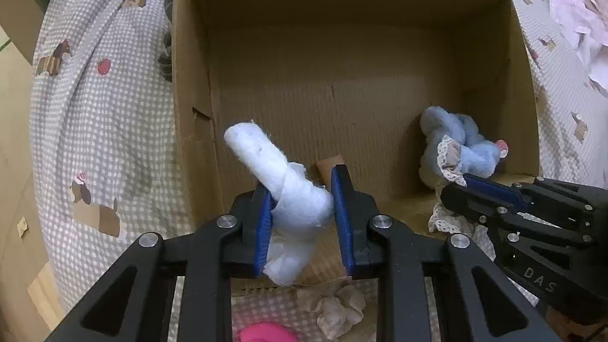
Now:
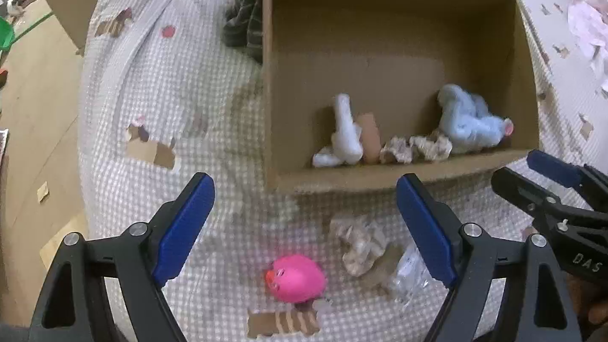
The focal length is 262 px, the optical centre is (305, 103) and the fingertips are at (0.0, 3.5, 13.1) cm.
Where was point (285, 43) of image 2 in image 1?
[224, 75]
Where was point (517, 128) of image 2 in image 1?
[512, 149]
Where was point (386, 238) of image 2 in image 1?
[363, 299]
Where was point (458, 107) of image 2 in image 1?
[445, 135]
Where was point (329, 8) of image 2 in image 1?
[278, 24]
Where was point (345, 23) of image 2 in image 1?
[300, 41]
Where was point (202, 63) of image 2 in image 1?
[140, 104]
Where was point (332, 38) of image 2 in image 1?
[284, 63]
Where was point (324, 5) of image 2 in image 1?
[271, 22]
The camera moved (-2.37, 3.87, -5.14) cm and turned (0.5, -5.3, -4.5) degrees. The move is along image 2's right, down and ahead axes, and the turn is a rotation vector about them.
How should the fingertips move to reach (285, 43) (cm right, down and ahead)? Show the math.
In image 1: (224, 75)
Lens distortion: small
Without the rotation = (224, 75) rotated by (-0.5, 5.3, 4.5) degrees = (252, 73)
Parallax in x = 252 - 285 = -33 px
Pixels from centre = 252 - 305 = -53 px
Depth = (focal length · move right - pixels from centre · move ahead) / parallax = (262 · (-2.37) - (-53) · (-5.14)) / (-33) = (-620.94 - 272.42) / (-33) = -893.36 / (-33) = 27.1 cm
Right of the camera = (x - centre x) · depth / focal length = (285 - 305) · 27.1 / 262 = -2.1 cm
Down from the camera = (y - centre y) · depth / focal length = (43 - 103) · 27.1 / 262 = -6.2 cm
Offset = (right, down, depth) - fingertips = (-2.1, -6.2, 27.1) - (0.0, 3.5, 13.1) = (-2.1, -9.7, 14.0) cm
Between the fingers? no
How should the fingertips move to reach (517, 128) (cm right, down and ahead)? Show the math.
In image 1: (512, 149)
Lens distortion: too large to triangulate
Depth by eye ≈ 23.2 cm
Right of the camera ≈ 24.9 cm
Down from the camera ≈ 2.9 cm
Offset = (right, down, depth) - fingertips = (24.9, 2.9, 23.2) - (0.0, 3.5, 13.1) = (24.9, -0.6, 10.1) cm
Between the fingers? no
